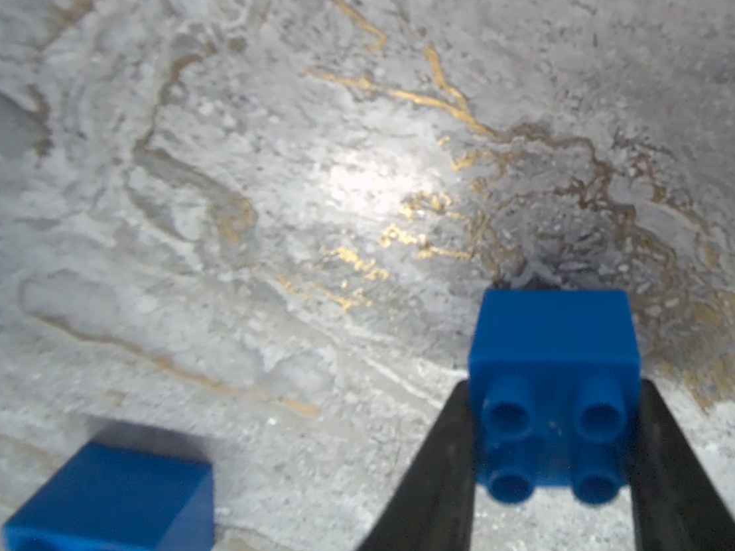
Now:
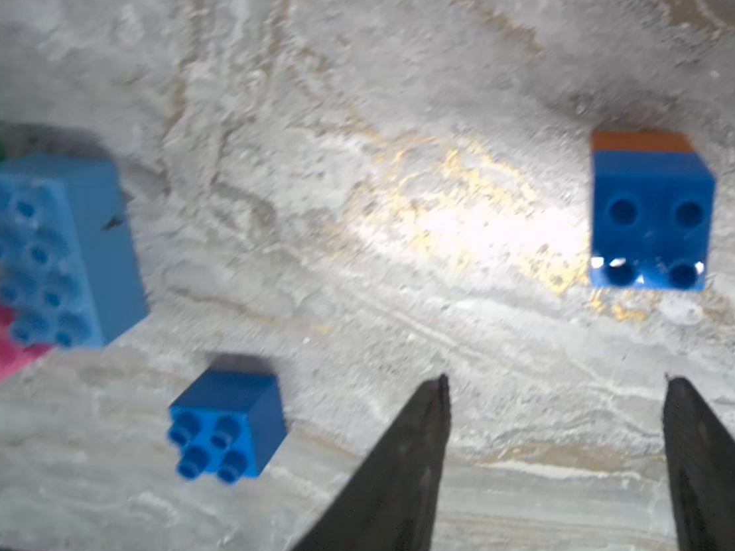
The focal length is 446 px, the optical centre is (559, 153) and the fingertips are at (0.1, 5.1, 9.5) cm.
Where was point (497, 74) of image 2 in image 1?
[723, 54]
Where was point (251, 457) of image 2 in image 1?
out of view
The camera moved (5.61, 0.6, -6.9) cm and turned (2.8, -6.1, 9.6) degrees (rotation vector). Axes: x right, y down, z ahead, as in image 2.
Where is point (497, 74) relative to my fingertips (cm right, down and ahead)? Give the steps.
Same point in image 1: (723, 54)
Lens distortion: small
With the camera's turn undone = (723, 54) rotated by (-2.8, 6.1, -9.6) degrees = (759, 42)
Disparity in x = 759 - 497 = 262 px
Pixels from centre = 759 - 559 = 200 px
Depth = (focal length · move right - pixels from centre · move ahead) / disparity = (446 · 5.61 - 200 · (-6.9)) / 262 = (2502.06 - (-1380)) / 262 = 3882.06 / 262 = 14.8 cm
Right of the camera ≈ -2.0 cm
Down from the camera ≈ -2.4 cm
From the fingertips = (right, down, depth) - fingertips = (-2.0, -2.4, 14.8) - (0.1, 5.1, 9.5) = (-2.1, -7.5, 5.3) cm
Would the fingertips close on that exact spot? no
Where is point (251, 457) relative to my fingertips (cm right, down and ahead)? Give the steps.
Same point in image 1: out of view, so can't triangulate
Depth ≈ 17.6 cm
Right of the camera ≈ -12.1 cm
Down from the camera ≈ 11.2 cm
From the fingertips = (right, down, depth) - fingertips = (-12.1, 11.2, 17.6) - (0.1, 5.1, 9.5) = (-12.2, 6.1, 8.1) cm
Would the fingertips close on that exact spot? no
